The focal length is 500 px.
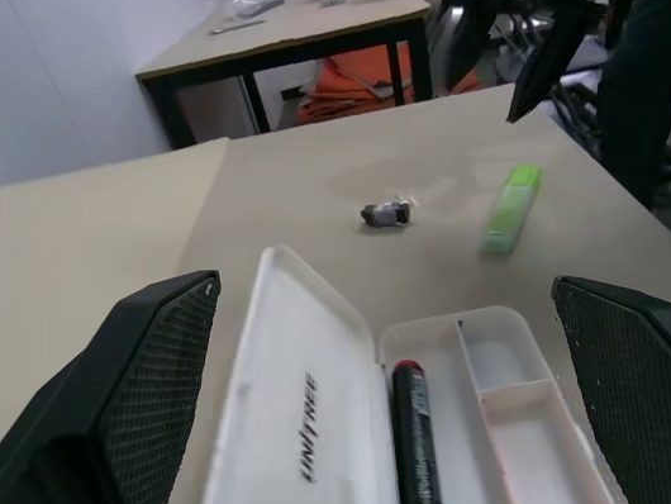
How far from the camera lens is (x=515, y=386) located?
9.49 inches

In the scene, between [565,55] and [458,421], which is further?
[565,55]

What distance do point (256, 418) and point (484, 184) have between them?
0.34 metres

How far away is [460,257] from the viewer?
364 mm

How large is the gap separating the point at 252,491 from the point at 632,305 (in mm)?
125

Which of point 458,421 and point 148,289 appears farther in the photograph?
point 458,421

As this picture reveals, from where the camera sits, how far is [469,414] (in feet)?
0.81

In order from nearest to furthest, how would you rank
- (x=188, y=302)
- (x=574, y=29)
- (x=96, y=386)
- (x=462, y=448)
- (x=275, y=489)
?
(x=96, y=386), (x=188, y=302), (x=275, y=489), (x=462, y=448), (x=574, y=29)

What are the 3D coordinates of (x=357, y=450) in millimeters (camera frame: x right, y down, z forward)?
(10, 90, 224)

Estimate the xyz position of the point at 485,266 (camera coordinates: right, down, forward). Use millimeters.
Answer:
(106, 10, 349)

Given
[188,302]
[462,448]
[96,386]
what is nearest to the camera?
[96,386]

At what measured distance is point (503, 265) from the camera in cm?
34.6

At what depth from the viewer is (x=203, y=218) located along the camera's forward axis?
1.669 feet

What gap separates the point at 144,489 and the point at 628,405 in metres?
0.07

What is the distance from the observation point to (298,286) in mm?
267

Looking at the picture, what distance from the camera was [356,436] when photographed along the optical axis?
229 mm

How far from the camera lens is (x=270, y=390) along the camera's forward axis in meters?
0.19

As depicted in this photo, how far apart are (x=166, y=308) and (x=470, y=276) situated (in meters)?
0.29

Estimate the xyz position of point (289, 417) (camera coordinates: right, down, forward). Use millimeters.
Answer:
(-18, 64, 194)

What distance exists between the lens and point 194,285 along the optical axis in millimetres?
94

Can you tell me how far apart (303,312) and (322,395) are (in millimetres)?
47

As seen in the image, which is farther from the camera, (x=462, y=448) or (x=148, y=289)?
(x=462, y=448)
